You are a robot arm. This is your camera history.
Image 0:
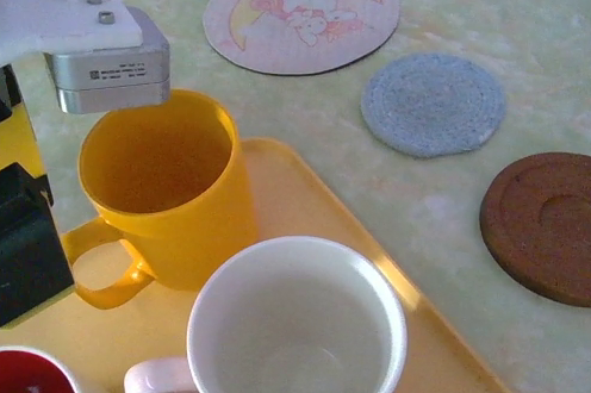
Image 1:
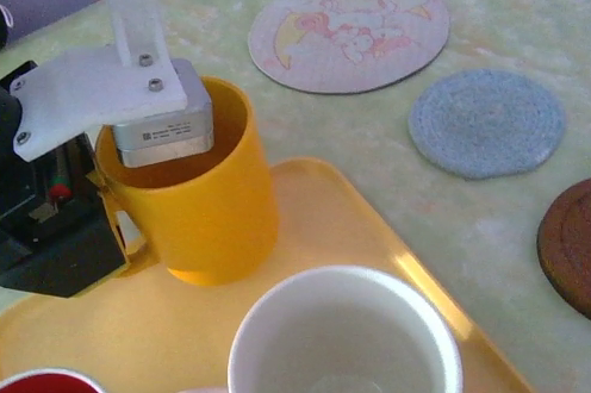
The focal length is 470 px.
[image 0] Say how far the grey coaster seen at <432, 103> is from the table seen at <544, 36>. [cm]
around 12.9cm

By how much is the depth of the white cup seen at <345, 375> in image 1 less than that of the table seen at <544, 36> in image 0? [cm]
12.8cm

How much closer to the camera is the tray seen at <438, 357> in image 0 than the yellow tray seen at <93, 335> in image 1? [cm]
4.1cm

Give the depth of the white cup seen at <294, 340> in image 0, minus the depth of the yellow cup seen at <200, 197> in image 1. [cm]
4.6cm

